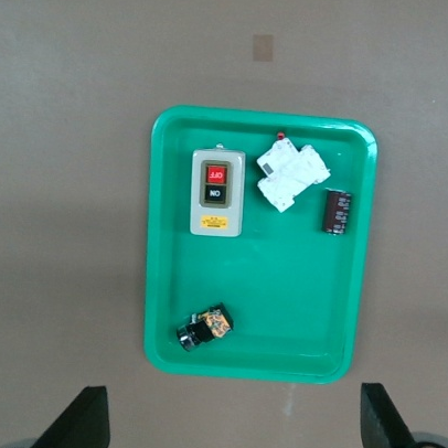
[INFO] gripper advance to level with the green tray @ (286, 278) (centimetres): 38.7
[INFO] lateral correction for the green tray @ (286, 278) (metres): right 0.039
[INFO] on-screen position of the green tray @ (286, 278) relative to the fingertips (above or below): above
